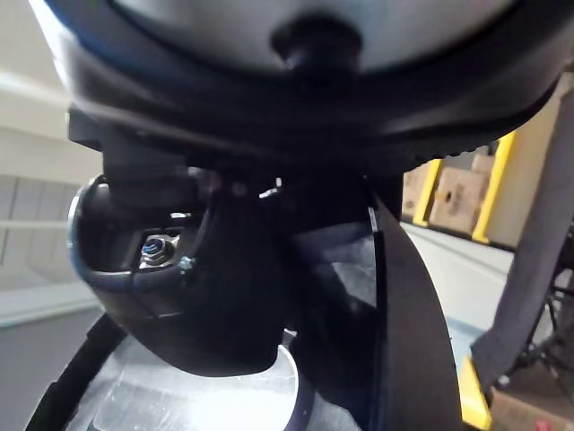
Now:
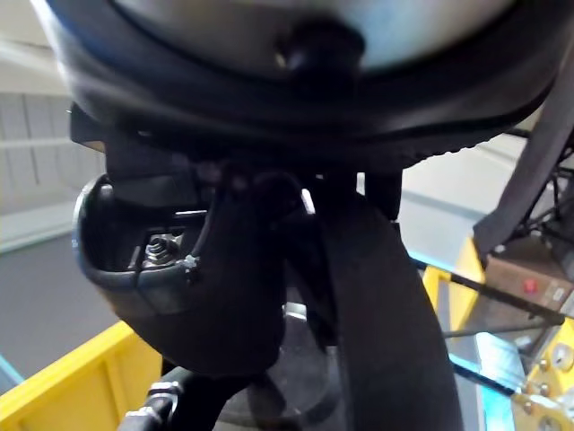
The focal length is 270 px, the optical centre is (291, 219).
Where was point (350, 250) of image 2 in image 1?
moved
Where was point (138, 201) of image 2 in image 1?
on the gripper
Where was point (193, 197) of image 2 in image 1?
on the gripper
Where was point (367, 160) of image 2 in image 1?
on the gripper
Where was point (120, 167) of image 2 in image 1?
on the gripper
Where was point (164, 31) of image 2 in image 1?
on the gripper
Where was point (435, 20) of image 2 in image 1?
moved
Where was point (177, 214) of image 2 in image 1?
moved
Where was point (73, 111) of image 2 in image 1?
on the gripper
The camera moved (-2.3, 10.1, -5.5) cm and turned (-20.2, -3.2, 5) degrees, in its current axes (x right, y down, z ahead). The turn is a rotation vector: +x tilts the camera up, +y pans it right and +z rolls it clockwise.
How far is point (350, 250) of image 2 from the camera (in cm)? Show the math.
Match in image 1: it moved, so can't triangulate
Estimated depth ≈ 6.5 cm
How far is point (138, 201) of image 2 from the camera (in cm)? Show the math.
Match in image 1: it moves with the camera, so can't triangulate
Estimated depth ≈ 6.2 cm
